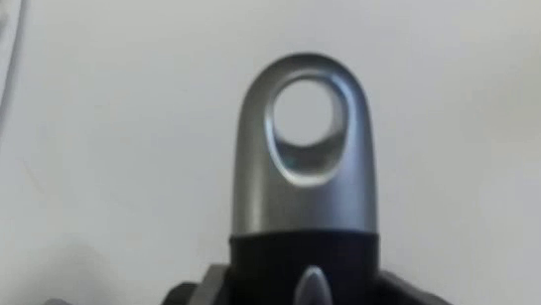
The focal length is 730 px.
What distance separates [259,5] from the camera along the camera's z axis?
34.7 centimetres

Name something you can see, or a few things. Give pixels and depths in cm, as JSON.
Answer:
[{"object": "dark handle", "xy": [257, 293], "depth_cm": 15.4}]

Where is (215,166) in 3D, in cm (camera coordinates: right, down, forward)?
(-2.7, 0.7, 35.2)

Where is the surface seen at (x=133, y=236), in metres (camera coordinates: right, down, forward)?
(-0.068, 0.042, 0.355)

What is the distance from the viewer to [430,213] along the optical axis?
35.2cm

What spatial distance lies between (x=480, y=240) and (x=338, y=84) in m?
0.217

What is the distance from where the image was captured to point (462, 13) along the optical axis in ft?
1.136

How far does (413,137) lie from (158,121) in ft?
0.388

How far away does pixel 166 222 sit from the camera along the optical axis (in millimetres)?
354

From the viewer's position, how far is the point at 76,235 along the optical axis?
356 millimetres

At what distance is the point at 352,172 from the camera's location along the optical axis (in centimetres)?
15.7

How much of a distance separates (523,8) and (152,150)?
176 millimetres

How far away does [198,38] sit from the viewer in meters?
0.348

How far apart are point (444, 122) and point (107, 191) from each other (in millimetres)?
160

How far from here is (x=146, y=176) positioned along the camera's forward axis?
352 mm
